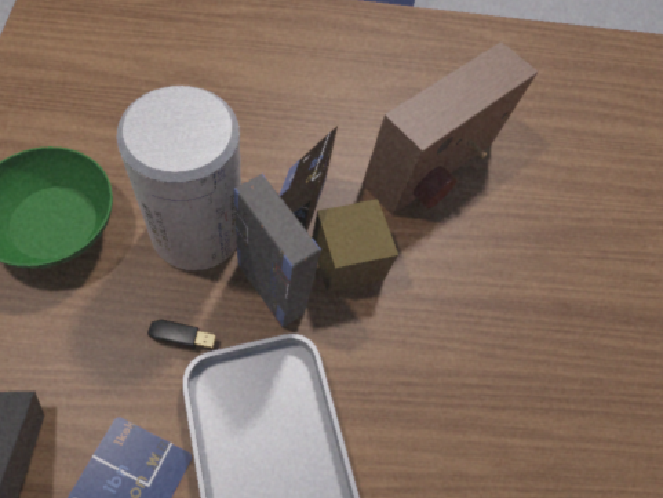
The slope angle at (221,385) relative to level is 0°.
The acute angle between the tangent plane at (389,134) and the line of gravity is 0°.
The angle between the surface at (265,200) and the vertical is 90°.
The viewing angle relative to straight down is 27°.
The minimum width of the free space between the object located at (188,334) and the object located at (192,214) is 40 mm.
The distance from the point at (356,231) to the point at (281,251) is 91 mm.
